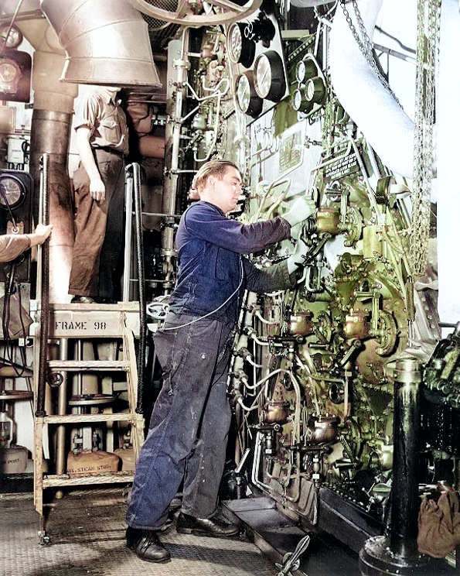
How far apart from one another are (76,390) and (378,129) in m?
2.91

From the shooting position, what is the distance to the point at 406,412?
1911 mm

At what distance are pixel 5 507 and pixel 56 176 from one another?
223 cm

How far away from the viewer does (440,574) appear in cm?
189

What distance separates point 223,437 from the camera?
3.13 meters

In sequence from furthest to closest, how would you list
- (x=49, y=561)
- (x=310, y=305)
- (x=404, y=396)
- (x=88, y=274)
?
1. (x=88, y=274)
2. (x=310, y=305)
3. (x=49, y=561)
4. (x=404, y=396)

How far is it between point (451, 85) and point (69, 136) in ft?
10.2

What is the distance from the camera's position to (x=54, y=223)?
432 centimetres

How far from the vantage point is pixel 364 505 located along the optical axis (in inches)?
103

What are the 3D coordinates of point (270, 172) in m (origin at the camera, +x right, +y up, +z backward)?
(0.26, 0.72, -3.80)

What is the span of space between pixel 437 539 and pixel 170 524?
5.71ft

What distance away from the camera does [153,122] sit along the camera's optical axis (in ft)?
15.0

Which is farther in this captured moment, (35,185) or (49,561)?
(35,185)

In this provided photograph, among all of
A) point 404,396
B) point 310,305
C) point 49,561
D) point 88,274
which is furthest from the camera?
point 88,274

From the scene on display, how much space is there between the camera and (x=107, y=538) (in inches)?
121

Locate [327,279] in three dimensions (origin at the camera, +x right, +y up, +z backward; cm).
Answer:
(49, 4, -306)

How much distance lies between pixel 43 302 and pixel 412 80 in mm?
2315

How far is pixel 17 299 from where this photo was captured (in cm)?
430

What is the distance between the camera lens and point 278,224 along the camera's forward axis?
9.48 feet

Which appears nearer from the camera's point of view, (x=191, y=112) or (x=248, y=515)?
(x=248, y=515)

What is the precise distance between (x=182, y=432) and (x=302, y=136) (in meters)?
1.72

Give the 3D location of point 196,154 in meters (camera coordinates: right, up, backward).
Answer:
(-0.25, 0.99, -4.50)

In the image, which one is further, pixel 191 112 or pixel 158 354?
pixel 191 112
